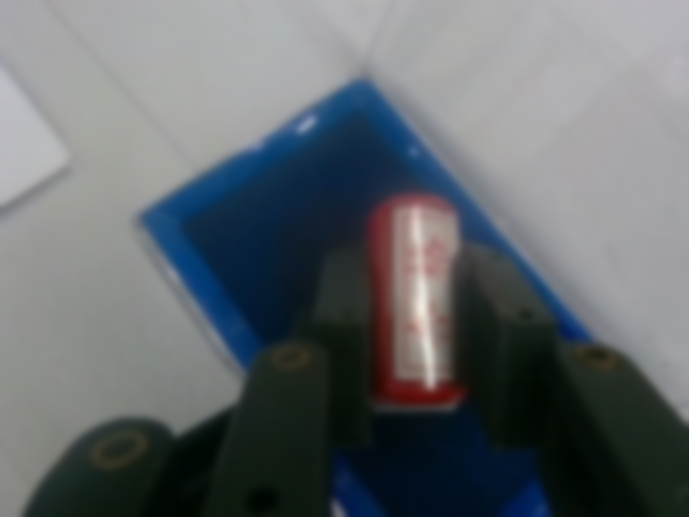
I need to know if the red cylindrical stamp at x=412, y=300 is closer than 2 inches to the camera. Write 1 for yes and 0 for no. 0
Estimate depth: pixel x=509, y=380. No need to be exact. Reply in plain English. Approximately 3 inches.
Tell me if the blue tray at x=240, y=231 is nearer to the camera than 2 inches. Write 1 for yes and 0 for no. 0
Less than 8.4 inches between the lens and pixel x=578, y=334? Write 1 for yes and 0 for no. 1
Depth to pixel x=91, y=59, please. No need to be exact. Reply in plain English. Around 7 inches.
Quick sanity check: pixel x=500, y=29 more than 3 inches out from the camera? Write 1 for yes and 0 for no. 1
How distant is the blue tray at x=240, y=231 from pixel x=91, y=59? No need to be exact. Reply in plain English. About 4 inches apart.
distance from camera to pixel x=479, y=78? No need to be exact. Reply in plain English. Depth: 7 inches.
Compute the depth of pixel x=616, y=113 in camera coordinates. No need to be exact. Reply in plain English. It's 7 inches away.
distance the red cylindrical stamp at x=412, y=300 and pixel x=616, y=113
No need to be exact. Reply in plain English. About 5 inches, straight-line.
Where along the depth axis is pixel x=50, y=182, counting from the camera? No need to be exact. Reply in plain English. The depth is 6 inches.
